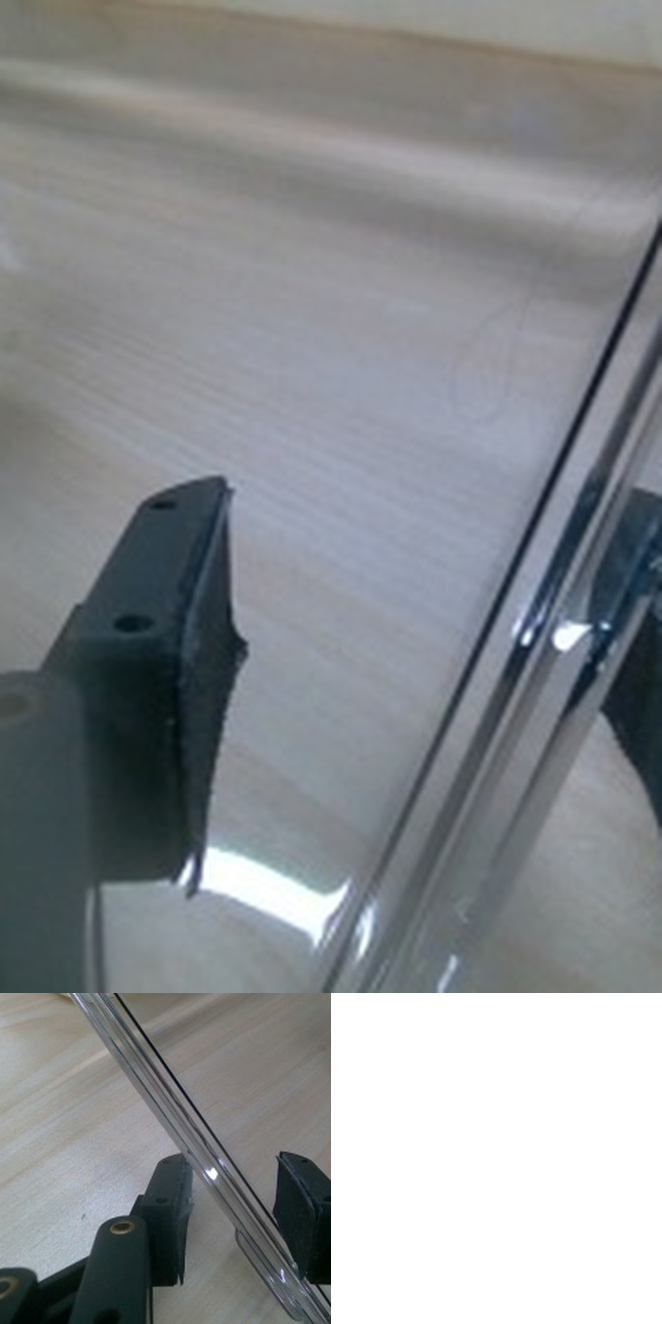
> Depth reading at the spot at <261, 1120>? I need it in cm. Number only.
15.8
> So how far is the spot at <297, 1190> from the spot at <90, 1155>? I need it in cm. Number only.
9.2
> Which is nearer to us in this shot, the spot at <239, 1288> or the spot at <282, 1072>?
spot at <239, 1288>
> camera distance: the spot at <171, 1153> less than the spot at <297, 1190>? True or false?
False
